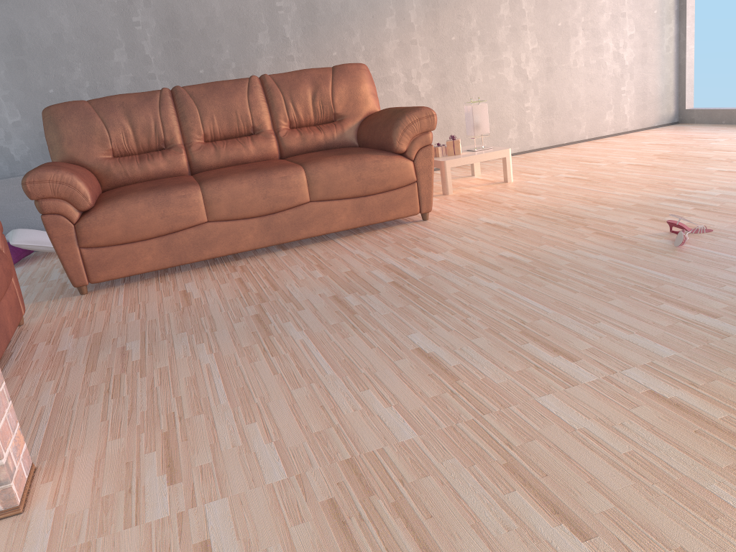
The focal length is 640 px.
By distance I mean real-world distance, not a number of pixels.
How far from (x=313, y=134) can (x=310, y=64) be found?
1280mm

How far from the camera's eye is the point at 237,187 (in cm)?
334

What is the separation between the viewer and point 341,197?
3546 mm

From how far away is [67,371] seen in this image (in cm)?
229

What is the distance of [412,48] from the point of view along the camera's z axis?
527 centimetres

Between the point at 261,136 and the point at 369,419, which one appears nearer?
the point at 369,419

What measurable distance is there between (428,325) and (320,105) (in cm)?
232

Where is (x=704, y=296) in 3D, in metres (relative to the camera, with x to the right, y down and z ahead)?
(1.13, 0.07, 2.14)

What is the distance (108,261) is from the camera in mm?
3227

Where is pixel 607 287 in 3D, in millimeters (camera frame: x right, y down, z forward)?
(878, 43, 2334)

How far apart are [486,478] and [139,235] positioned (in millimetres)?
2426

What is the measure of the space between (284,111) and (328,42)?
1.31 m

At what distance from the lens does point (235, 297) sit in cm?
286

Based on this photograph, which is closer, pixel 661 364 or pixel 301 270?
pixel 661 364

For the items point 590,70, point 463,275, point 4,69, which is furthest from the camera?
point 590,70

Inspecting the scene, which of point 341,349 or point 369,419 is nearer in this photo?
point 369,419

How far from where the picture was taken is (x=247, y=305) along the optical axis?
2724mm

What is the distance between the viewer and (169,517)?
1.39m

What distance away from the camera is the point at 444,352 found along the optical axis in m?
2.00

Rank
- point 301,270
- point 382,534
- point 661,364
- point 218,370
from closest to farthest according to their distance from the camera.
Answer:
point 382,534 < point 661,364 < point 218,370 < point 301,270

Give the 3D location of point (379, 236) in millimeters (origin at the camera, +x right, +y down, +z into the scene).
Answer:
(63, -224, 3580)

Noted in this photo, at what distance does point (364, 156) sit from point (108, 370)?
189cm

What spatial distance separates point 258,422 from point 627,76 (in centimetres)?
557
